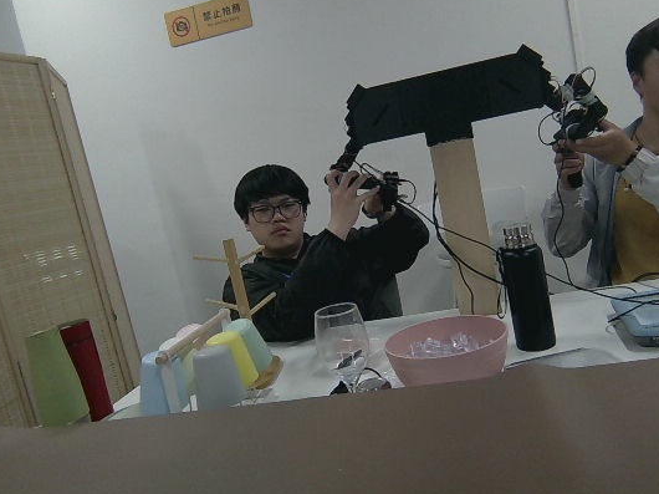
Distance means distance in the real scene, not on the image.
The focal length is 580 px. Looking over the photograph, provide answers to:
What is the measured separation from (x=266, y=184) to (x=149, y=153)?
138.4 cm

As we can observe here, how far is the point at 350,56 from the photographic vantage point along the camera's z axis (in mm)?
2513

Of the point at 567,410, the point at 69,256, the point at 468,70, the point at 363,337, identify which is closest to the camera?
the point at 567,410

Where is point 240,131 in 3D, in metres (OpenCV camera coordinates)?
(-0.403, -0.525, 2.647)

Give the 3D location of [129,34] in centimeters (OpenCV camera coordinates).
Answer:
(-90.3, -96.4, 265.9)

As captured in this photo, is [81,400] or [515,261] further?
[515,261]

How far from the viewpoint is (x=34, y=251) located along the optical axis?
1.792m

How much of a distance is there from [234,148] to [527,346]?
1927mm

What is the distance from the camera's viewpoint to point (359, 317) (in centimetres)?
82.1

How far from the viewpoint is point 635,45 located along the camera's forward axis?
1364 mm

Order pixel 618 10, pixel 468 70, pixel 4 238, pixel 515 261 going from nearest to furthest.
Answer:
pixel 515 261 → pixel 468 70 → pixel 4 238 → pixel 618 10

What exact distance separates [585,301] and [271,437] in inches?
33.50

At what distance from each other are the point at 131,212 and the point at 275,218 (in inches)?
58.02

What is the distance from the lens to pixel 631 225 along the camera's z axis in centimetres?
147.1

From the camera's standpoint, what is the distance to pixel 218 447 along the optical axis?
67.7 cm

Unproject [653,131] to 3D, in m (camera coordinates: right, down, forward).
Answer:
(0.816, -0.292, 1.434)

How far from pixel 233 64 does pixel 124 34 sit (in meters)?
0.524

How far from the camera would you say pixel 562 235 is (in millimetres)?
1565

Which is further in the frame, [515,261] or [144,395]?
[515,261]

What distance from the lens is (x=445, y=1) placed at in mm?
2408

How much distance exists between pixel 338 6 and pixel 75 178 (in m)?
1.306

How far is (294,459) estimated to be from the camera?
0.606 m

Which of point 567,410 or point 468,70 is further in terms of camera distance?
point 468,70
